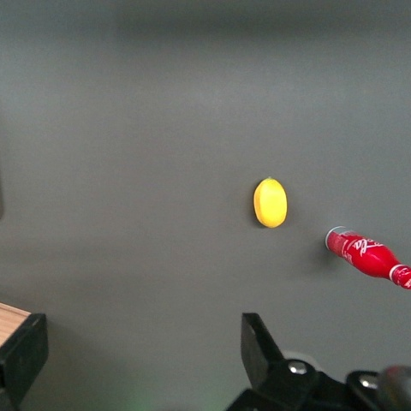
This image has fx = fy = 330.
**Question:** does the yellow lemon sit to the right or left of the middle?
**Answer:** right

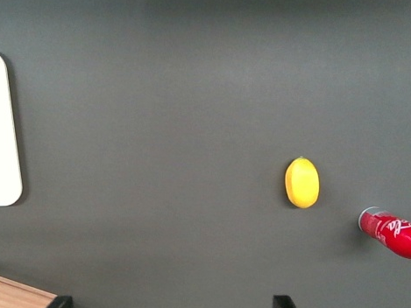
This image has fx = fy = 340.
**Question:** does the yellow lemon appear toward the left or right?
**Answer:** right

